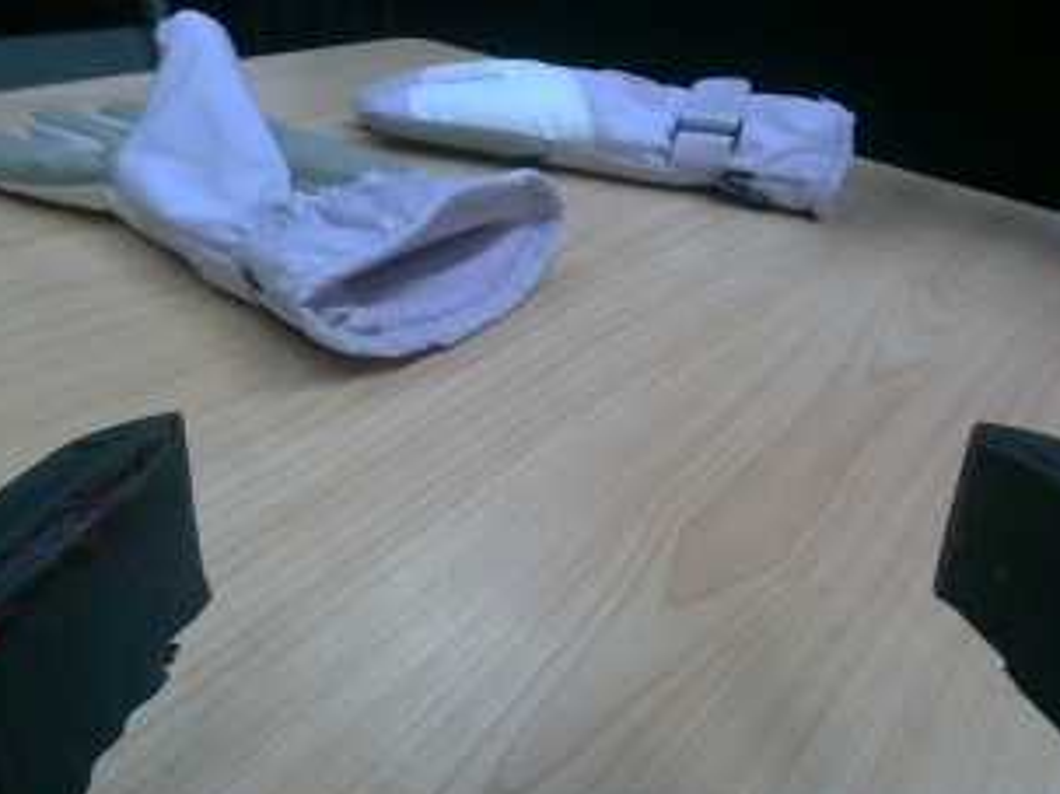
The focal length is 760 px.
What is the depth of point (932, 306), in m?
0.292
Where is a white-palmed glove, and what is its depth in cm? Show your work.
Position in the image: (725, 138)
Opposite edges: (400, 74), (849, 163)
Apparent span = sqrt((849 - 400)^2 + (163 - 74)^2) = 458 px
True span ≈ 22.8 cm
Depth = focal length * true span / apparent span = 760 * 22.8 / 458 = 37.8 cm
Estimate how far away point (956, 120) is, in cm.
43.9
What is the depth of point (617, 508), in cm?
18.9
